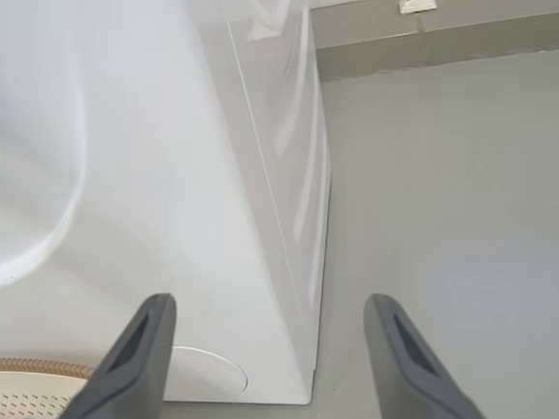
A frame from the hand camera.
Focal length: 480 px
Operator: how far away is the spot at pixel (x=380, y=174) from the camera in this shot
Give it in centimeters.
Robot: 77.6 centimeters
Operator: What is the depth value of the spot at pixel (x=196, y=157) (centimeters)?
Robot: 27.5 centimeters
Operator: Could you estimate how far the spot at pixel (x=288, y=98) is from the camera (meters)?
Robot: 0.429 meters
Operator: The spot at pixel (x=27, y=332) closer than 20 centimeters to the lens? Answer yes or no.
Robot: no
